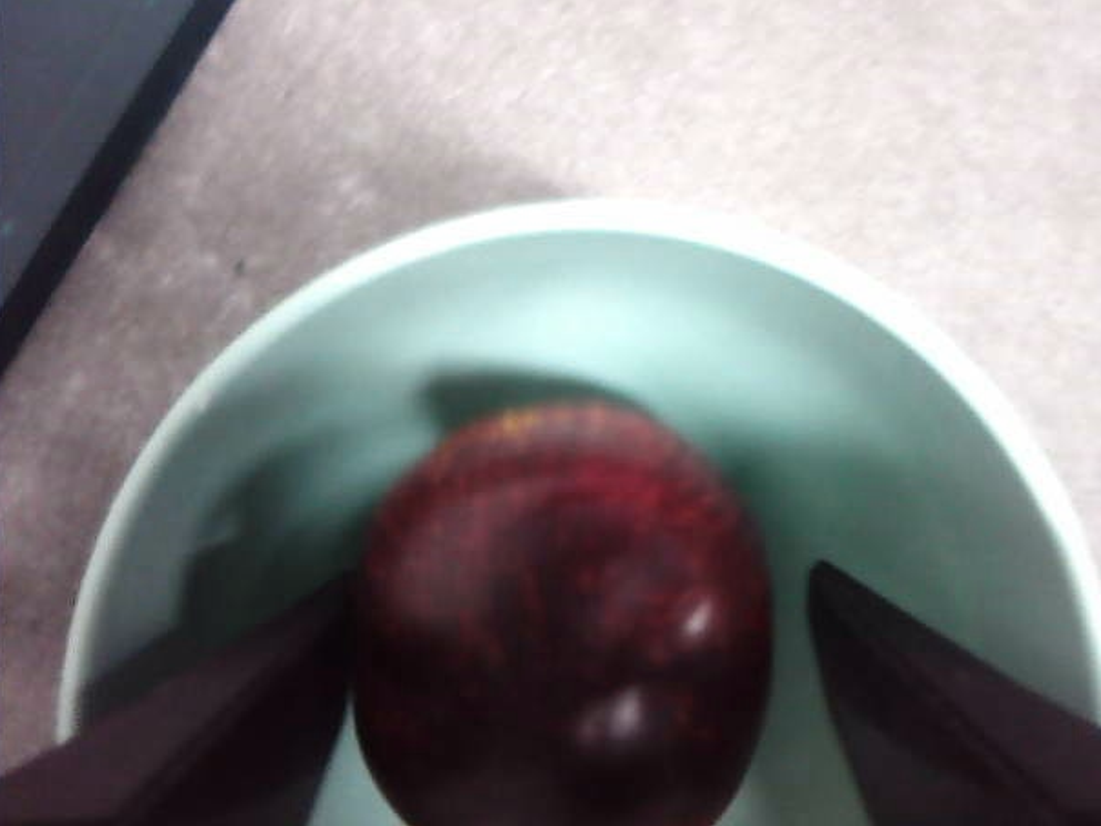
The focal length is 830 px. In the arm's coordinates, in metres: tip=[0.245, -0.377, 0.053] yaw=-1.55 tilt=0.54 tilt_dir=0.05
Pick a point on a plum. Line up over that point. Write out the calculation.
Plum: pixel (562, 615)
Where the gripper would land: (596, 590)
Offset right in the image: about -0.003 m
Offset up in the image: about -0.001 m
Image right, in the arm's axes = (cos(yaw), sin(yaw)) = (cos(-1.55), sin(-1.55)) = (0.021, -1.000)
Image up, in the arm's axes = (-sin(yaw), cos(yaw)) = (1.000, 0.021)
Move = offset right * image right + offset up * image up = -0.003 * (0.021, -1.000) + (-0.001) * (1.000, 0.021) = (-0.001, 0.003) m
Target = tip + move = (0.245, -0.377) + (-0.001, 0.003) = (0.244, -0.374) m
Length of the move = sqrt((-0.001)^2 + 0.003^2) = 0.003 m
Lined up before the move (within 0.02 m)? 0.003 < 0.02, so yes
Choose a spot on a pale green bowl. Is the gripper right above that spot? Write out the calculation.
Pale green bowl: pixel (941, 427)
Where the gripper would land: (596, 590)
Offset right in the image: about 0.045 m
Offset up in the image: about 0.021 m
Image right, in the arm's axes = (cos(yaw), sin(yaw)) = (cos(-1.55), sin(-1.55)) = (0.021, -1.000)
Image up, in the arm's axes = (-sin(yaw), cos(yaw)) = (1.000, 0.021)
Move = offset right * image right + offset up * image up = 0.045 * (0.021, -1.000) + 0.021 * (1.000, 0.021) = (0.022, -0.045) m
Target = tip + move = (0.245, -0.377) + (0.022, -0.045) = (0.267, -0.422) m
Length of the move = sqrt(0.022^2 + (-0.045)^2) = 0.050 m
Lined up (within 0.02 m)? 0.050 >= 0.02, so no
